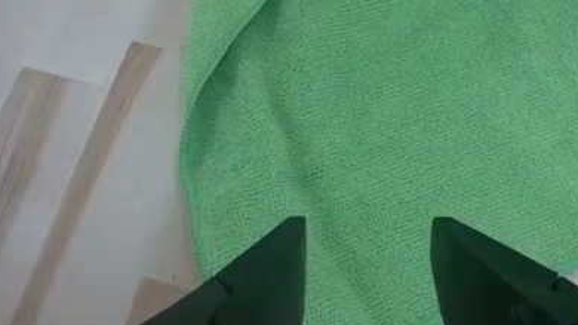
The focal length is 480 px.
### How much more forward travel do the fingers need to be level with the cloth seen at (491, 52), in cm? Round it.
14

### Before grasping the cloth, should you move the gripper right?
Yes.

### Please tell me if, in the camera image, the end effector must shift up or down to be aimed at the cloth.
up

